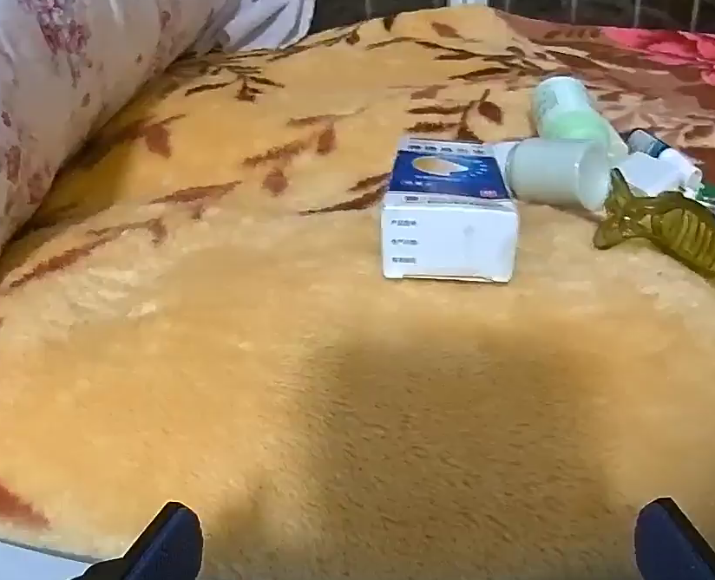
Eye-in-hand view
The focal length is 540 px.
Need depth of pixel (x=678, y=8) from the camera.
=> 27.4 inches
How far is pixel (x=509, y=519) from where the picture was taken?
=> 5.8 inches
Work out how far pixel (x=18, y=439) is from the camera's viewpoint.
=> 6.5 inches
